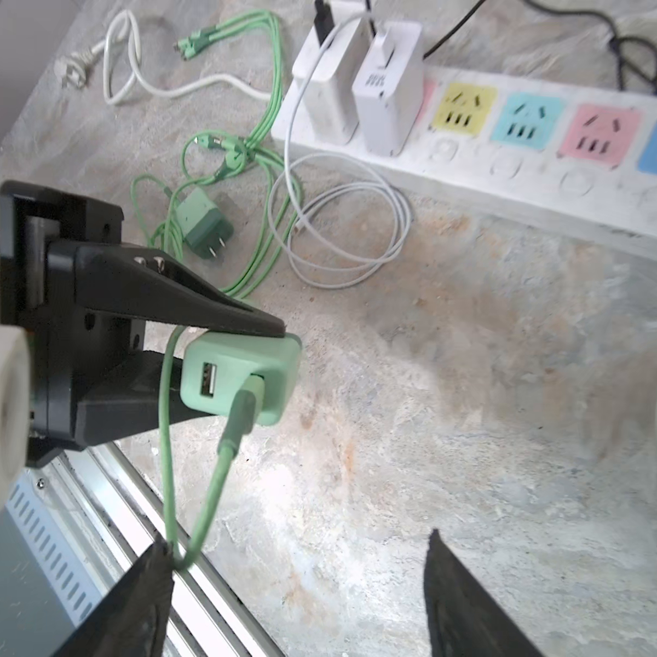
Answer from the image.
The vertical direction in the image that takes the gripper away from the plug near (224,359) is down.
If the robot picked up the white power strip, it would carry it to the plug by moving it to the left in the frame.
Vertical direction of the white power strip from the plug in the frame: up
